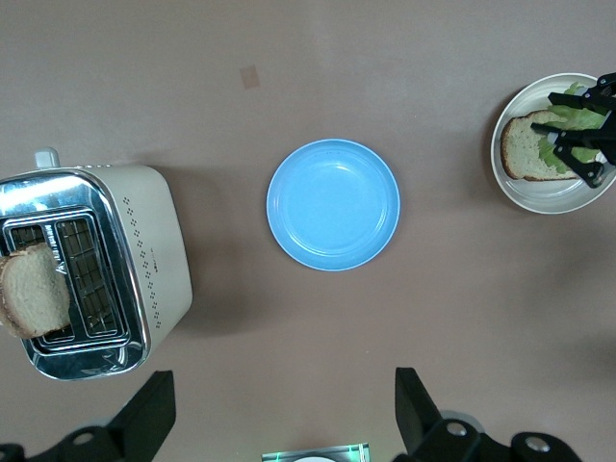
(1) Which side of the toaster would you tap to send it away from the middle of the picture, right or left?
Solution: Right
(2) If the toaster were slid straight up to the top edge of the photo, would it still be in the right half?
Solution: No
